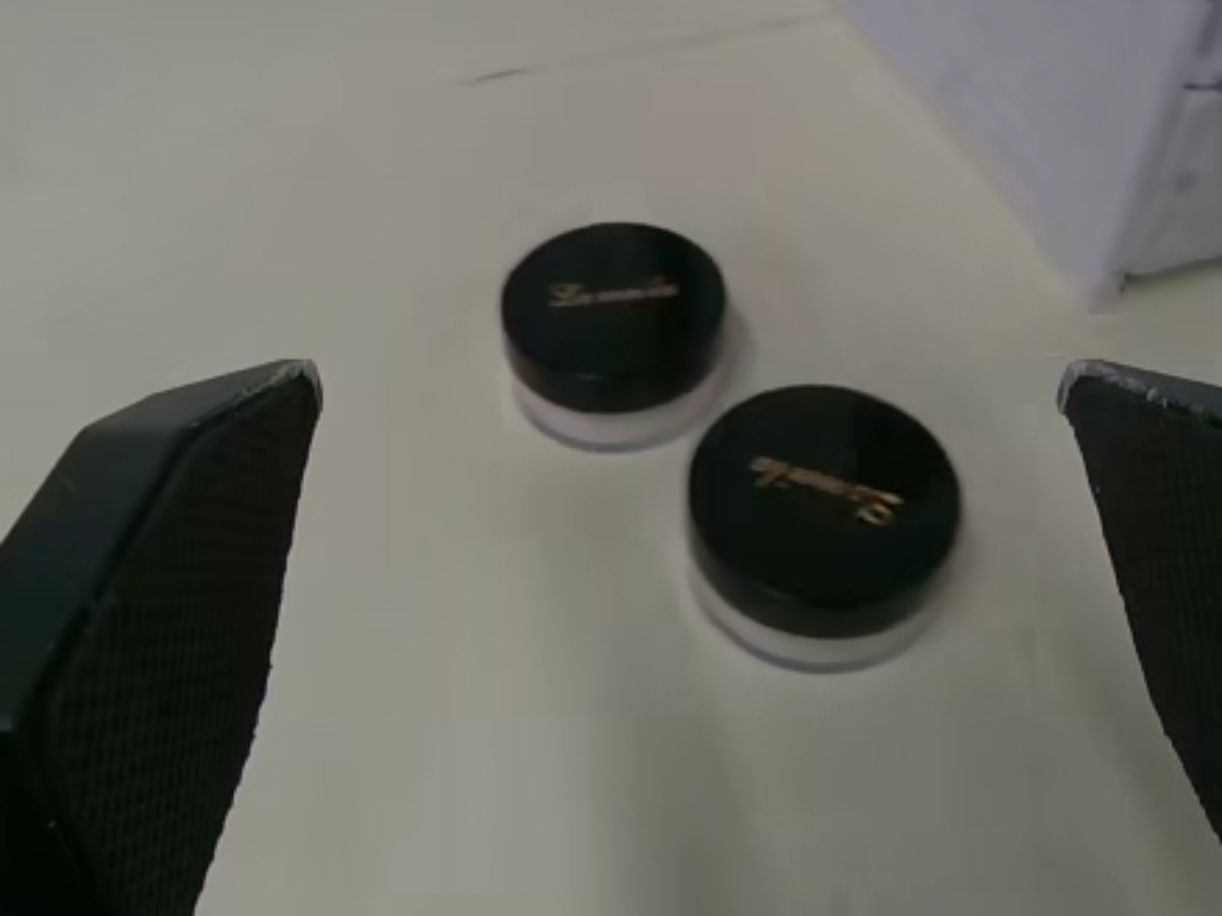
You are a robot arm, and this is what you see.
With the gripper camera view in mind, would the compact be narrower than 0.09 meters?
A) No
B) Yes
B
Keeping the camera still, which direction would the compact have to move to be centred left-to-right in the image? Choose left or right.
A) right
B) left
B
